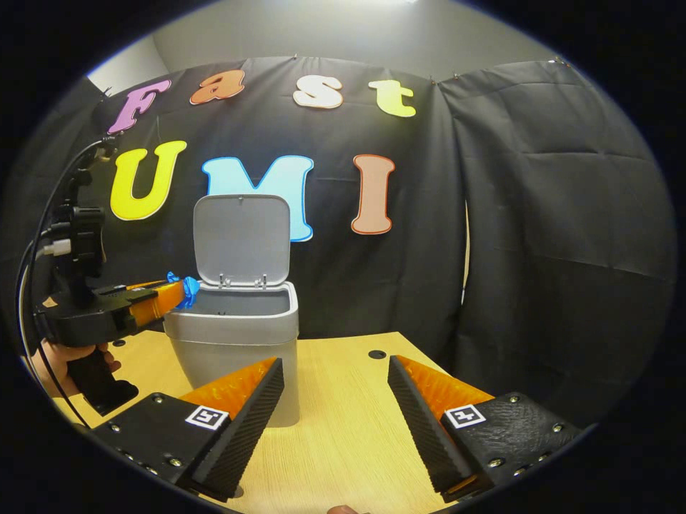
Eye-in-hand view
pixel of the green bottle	green bottle not visible
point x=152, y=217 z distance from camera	512 mm
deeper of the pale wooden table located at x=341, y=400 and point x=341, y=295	point x=341, y=295
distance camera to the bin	240 mm
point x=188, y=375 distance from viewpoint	240 mm
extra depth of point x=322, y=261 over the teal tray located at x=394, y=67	can't see any teal tray
